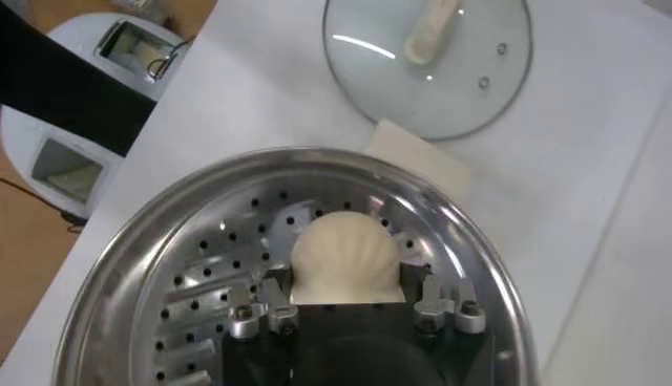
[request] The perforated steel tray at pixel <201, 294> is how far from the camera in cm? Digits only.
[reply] 28.5
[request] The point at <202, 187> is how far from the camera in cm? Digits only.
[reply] 25.3
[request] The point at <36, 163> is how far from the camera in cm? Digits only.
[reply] 91.9
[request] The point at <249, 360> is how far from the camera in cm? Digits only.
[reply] 12.9
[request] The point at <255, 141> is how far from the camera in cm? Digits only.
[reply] 44.4
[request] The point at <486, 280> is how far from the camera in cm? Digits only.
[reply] 24.9
